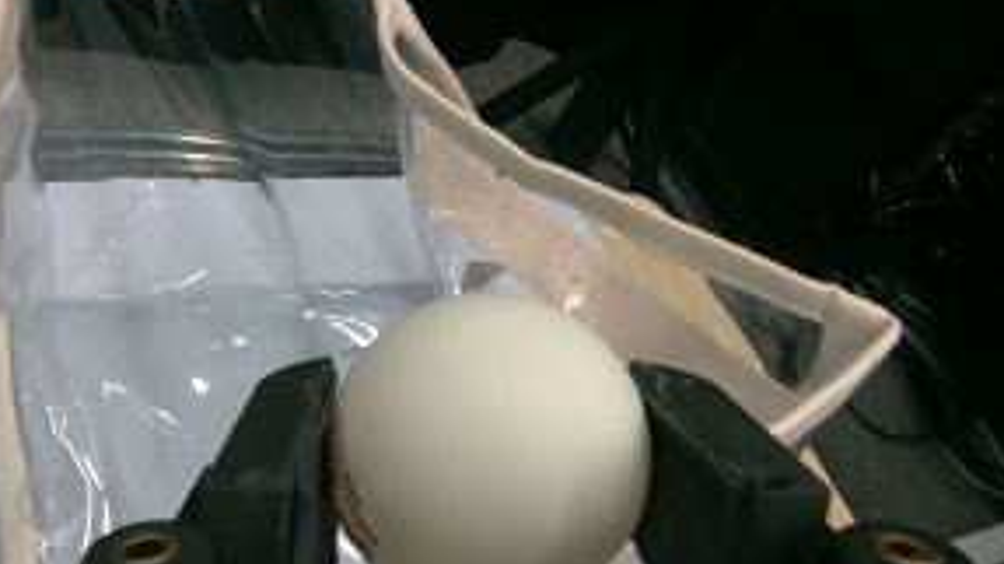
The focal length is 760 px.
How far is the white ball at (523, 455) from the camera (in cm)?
9.0
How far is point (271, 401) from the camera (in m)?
0.091
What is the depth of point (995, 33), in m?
1.131
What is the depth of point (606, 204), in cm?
20.2
